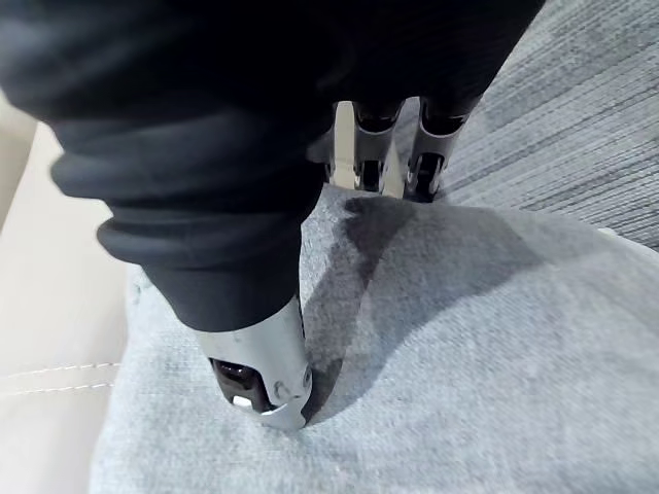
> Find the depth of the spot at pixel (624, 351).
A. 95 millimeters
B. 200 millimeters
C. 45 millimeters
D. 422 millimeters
A. 95 millimeters
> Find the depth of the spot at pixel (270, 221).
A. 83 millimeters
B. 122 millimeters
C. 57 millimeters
C. 57 millimeters
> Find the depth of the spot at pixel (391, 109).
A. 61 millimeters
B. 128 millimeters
B. 128 millimeters
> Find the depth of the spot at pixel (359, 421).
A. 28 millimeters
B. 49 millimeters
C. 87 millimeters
C. 87 millimeters
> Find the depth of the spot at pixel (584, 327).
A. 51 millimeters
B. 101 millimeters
B. 101 millimeters
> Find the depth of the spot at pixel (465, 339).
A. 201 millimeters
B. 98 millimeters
B. 98 millimeters
